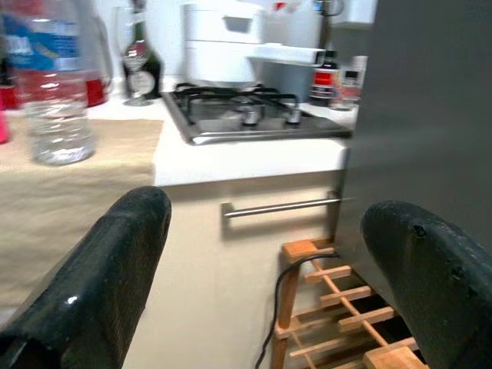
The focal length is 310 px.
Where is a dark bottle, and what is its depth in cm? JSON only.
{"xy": [324, 88], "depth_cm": 79.8}
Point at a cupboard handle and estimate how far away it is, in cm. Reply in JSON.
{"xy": [229, 213], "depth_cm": 42.6}
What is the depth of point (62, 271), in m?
0.058
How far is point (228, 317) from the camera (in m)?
0.530
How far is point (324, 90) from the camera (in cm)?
80.1
